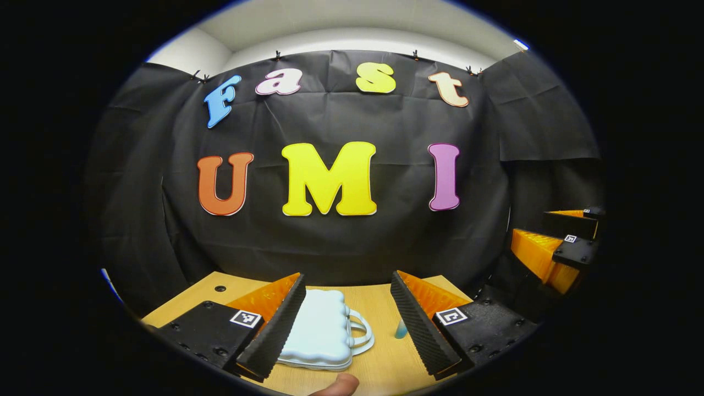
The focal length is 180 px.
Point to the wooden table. column 374, row 305
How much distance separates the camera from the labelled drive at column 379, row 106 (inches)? Not in the image.
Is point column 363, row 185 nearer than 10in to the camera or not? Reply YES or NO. NO.
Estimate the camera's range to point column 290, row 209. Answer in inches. 22.9
